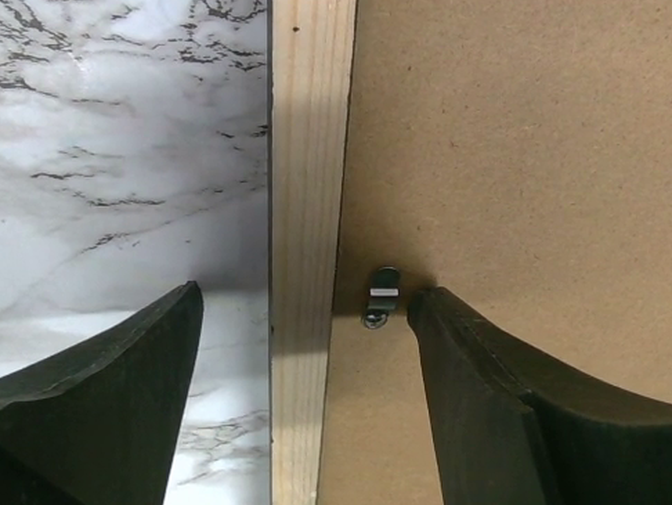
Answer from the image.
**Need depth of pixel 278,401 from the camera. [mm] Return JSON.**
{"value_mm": 149}

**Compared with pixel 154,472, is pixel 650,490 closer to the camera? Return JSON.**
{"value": true}

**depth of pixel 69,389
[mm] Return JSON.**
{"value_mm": 79}

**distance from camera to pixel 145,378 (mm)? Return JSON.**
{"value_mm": 106}

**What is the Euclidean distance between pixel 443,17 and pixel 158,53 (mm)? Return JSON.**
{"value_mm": 60}

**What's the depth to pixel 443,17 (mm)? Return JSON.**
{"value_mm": 109}

